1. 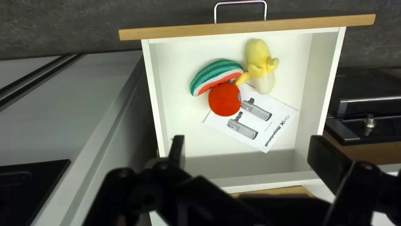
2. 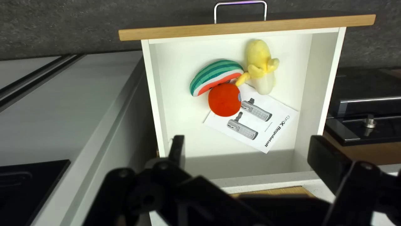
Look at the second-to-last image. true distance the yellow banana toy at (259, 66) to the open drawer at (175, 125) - 26.9 cm
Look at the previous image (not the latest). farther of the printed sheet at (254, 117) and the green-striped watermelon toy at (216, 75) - The printed sheet
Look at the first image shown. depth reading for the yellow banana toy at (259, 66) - 51.0 cm
